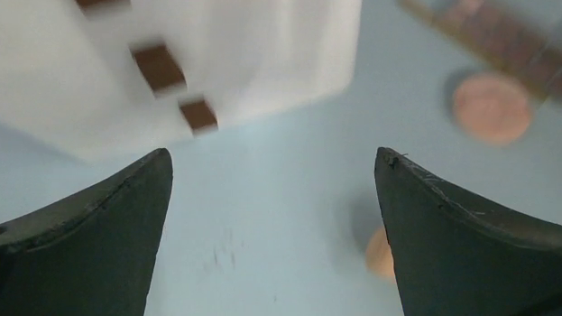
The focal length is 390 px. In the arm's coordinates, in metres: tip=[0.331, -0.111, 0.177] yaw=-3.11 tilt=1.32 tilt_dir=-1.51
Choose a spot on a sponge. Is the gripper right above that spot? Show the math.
Sponge: pixel (380, 254)
Where the gripper would land: (302, 226)
Offset right in the picture ~ 0.053 m
Offset up in the picture ~ -0.025 m
Picture right, in the arm's axes = (cos(yaw), sin(yaw)) = (cos(-3.11), sin(-3.11)) = (-1.000, -0.032)
Picture up, in the arm's axes = (-sin(yaw), cos(yaw)) = (0.032, -1.000)
Move = offset right * picture right + offset up * picture up = 0.053 * (-1.000, -0.032) + (-0.025) * (0.032, -1.000) = (-0.054, 0.023) m
Goal = tip + move = (0.331, -0.111) + (-0.054, 0.023) = (0.277, -0.088) m
Distance to move = sqrt((-0.054)**2 + 0.023**2) = 0.059 m
Lined up (within 0.02 m)? 0.059 >= 0.02, so no
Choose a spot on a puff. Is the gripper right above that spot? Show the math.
Puff: pixel (491, 107)
Where the gripper would land: (302, 226)
Offset right in the picture ~ 0.155 m
Offset up in the picture ~ 0.084 m
Picture right, in the arm's axes = (cos(yaw), sin(yaw)) = (cos(-3.11), sin(-3.11)) = (-1.000, -0.032)
Picture up, in the arm's axes = (-sin(yaw), cos(yaw)) = (0.032, -1.000)
Move = offset right * picture right + offset up * picture up = 0.155 * (-1.000, -0.032) + 0.084 * (0.032, -1.000) = (-0.152, -0.089) m
Goal = tip + move = (0.331, -0.111) + (-0.152, -0.089) = (0.179, -0.200) m
Distance to move = sqrt((-0.152)**2 + (-0.089)**2) = 0.176 m
Lined up (within 0.02 m)? 0.176 >= 0.02, so no
